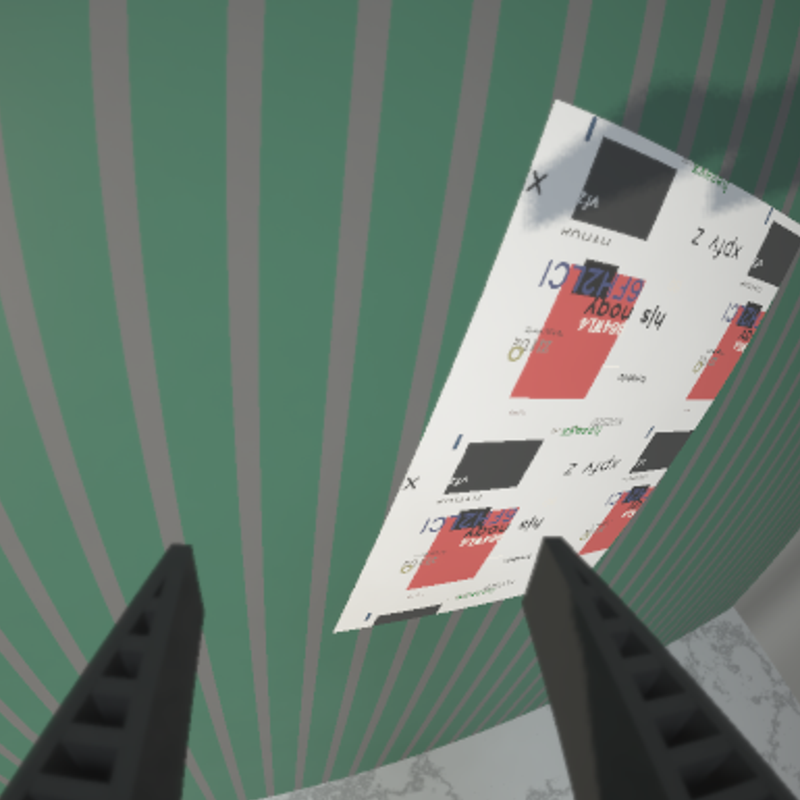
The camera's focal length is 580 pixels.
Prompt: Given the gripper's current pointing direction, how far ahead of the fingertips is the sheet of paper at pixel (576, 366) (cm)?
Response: Roughly 14.4cm ahead of the tips.

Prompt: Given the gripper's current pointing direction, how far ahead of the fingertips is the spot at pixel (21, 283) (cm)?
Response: Roughly 7.5cm ahead of the tips.

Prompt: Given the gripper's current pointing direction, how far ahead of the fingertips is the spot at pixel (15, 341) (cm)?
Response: Roughly 7.6cm ahead of the tips.

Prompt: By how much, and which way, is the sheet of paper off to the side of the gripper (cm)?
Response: Roughly 10.6cm right for the sheet of paper.

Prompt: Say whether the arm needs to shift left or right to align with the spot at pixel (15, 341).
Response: Pretty sure it's left.

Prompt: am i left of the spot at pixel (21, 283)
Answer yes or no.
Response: No.

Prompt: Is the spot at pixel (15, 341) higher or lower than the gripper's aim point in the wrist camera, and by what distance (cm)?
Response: Looks like 1.6cm up.

